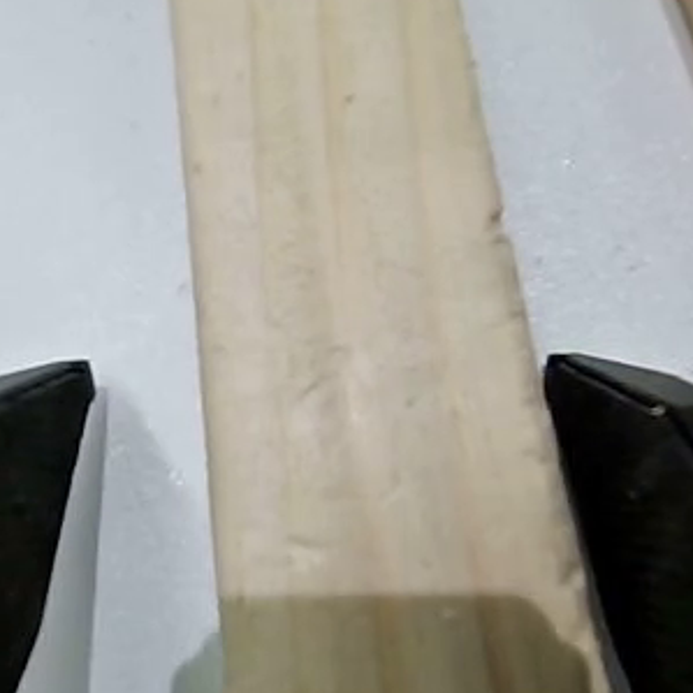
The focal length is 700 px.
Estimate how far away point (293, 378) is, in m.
0.080
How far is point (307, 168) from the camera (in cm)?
8.7
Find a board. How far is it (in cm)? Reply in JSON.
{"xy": [420, 684], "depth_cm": 6.9}
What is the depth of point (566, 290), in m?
0.111
